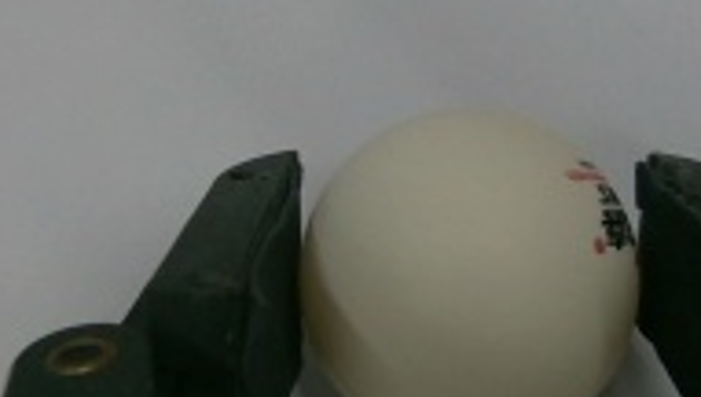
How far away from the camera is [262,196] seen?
84 mm

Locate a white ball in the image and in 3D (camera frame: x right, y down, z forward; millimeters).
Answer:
(471, 277), at (12, 7, 76)

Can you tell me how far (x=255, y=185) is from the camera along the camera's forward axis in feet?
0.286

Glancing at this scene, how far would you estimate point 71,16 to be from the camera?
0.132m

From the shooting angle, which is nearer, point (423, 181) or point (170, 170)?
point (423, 181)

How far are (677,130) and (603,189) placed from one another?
4.6 cm

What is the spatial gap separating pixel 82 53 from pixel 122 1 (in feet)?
0.036

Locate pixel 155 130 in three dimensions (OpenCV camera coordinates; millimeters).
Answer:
(-29, -11, 124)

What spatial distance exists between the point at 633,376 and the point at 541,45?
0.176 feet

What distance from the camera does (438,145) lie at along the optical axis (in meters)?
0.085

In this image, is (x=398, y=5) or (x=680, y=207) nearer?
(x=680, y=207)

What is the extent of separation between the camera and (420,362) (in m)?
0.077

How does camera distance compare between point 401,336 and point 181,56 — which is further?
point 181,56

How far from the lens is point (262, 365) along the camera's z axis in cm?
7.5

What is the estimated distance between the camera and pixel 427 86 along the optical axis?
0.126m

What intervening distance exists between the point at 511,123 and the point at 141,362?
0.046 m

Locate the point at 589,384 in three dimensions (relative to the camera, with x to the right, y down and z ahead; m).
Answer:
(0.024, 0.018, 0.079)

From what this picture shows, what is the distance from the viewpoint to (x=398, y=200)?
0.266 feet
